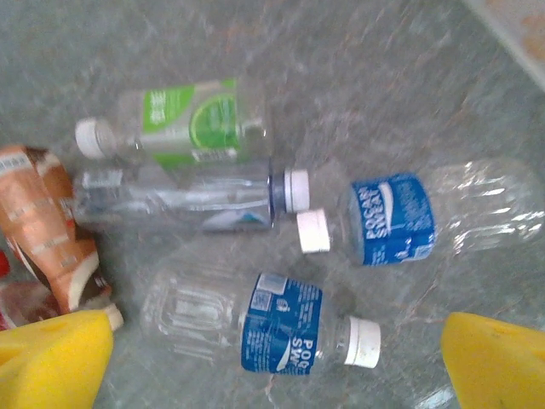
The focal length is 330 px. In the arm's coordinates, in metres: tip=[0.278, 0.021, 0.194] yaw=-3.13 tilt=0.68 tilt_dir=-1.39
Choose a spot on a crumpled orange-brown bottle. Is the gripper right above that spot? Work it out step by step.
Crumpled orange-brown bottle: at (43, 221)
Going straight down, the gripper lands at: (302, 296)
Error right in the image ~ -0.195 m
Error up in the image ~ 0.052 m
Image right, in the arm's axes = (cos(yaw), sin(yaw)) = (cos(-3.13), sin(-3.13)) = (-1.000, -0.012)
Image up, in the arm's axes = (-sin(yaw), cos(yaw)) = (0.012, -1.000)
Move = error right * image right + error up * image up = -0.195 * (-1.000, -0.012) + 0.052 * (0.012, -1.000) = (0.196, -0.050) m
Target = tip + move = (0.278, 0.021) + (0.196, -0.050) = (0.474, -0.029) m
Length of the move = sqrt(0.196**2 + (-0.050)**2) = 0.202 m
Lined up (within 0.02 m)? 0.202 >= 0.02, so no
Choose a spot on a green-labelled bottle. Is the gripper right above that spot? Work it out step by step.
Green-labelled bottle: at (192, 128)
Going straight down, the gripper lands at: (302, 296)
Error right in the image ~ -0.081 m
Error up in the image ~ 0.121 m
Image right, in the arm's axes = (cos(yaw), sin(yaw)) = (cos(-3.13), sin(-3.13)) = (-1.000, -0.012)
Image up, in the arm's axes = (-sin(yaw), cos(yaw)) = (0.012, -1.000)
Move = error right * image right + error up * image up = -0.081 * (-1.000, -0.012) + 0.121 * (0.012, -1.000) = (0.082, -0.120) m
Target = tip + move = (0.278, 0.021) + (0.082, -0.120) = (0.360, -0.099) m
Length of the move = sqrt(0.082**2 + (-0.120)**2) = 0.145 m
Lined up (within 0.02 m)? 0.145 >= 0.02, so no
